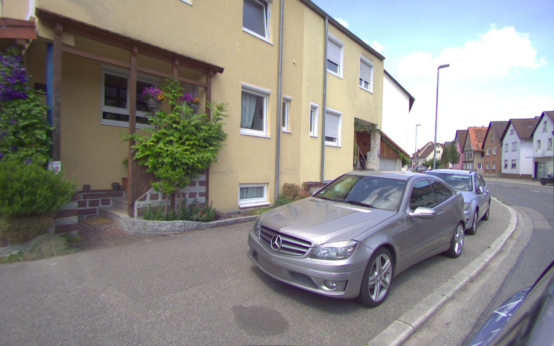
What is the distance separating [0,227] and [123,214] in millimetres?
1931

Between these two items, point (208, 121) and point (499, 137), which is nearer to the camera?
point (208, 121)

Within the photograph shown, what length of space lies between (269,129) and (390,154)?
10729mm

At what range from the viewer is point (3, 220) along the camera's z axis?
149 inches

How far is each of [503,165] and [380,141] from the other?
51.7 m

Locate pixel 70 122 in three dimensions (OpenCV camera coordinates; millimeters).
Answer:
(-4350, -985, 6141)

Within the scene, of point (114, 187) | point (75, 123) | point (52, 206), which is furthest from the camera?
point (114, 187)

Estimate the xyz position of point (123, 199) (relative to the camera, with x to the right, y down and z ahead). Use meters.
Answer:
(-3.16, 0.60, 6.05)

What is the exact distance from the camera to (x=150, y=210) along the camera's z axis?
560 cm

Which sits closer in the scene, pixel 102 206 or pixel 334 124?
pixel 102 206

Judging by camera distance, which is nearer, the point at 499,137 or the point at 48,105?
the point at 48,105

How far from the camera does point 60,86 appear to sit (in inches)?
192

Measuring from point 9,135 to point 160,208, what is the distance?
2559 mm

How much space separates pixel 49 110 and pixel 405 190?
5792mm

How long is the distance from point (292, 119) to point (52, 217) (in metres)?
6.88

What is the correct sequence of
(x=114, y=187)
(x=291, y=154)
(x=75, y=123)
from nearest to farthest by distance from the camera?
(x=75, y=123) → (x=114, y=187) → (x=291, y=154)

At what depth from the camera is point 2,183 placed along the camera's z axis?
3666 millimetres

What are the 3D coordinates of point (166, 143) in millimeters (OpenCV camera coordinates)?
(-2212, -514, 5917)

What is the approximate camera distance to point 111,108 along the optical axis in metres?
6.85

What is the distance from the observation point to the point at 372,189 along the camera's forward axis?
17.1ft

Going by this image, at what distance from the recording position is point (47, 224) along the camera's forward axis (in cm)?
416

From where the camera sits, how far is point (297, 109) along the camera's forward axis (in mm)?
9568

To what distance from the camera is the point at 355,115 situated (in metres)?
12.7
